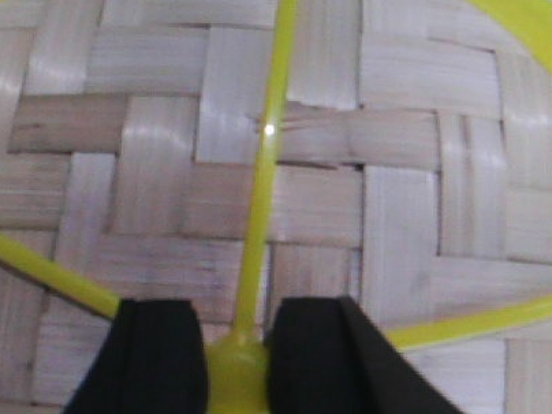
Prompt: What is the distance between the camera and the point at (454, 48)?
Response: 0.151 m

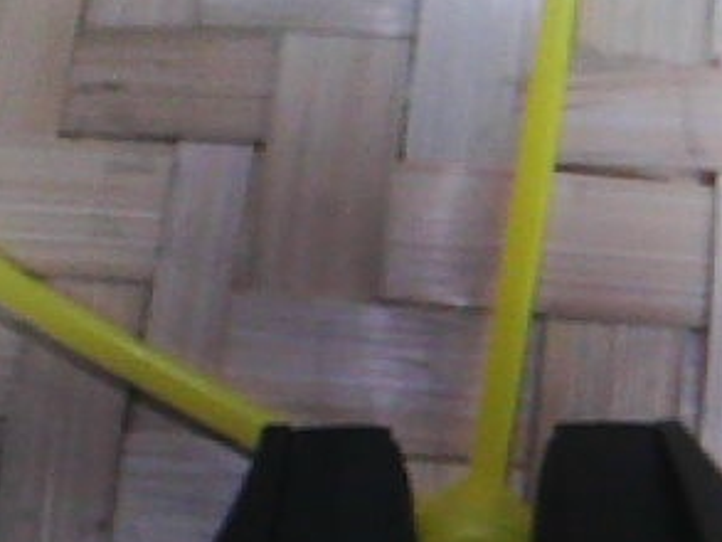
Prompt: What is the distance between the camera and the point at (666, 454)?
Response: 0.103 m

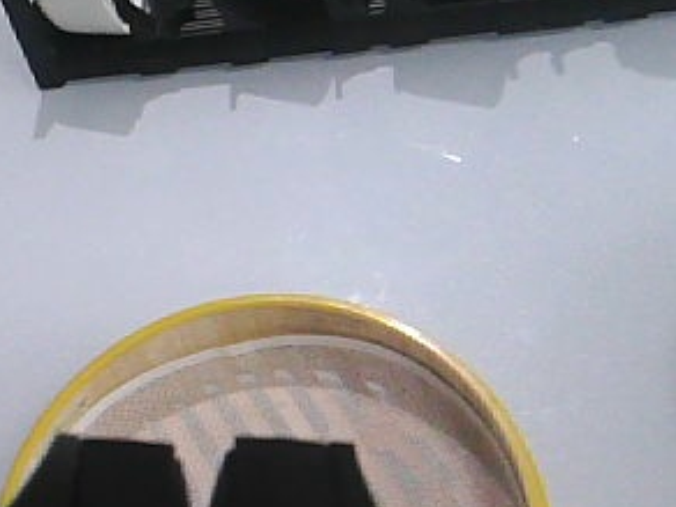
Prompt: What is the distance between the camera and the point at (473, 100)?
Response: 0.647 m

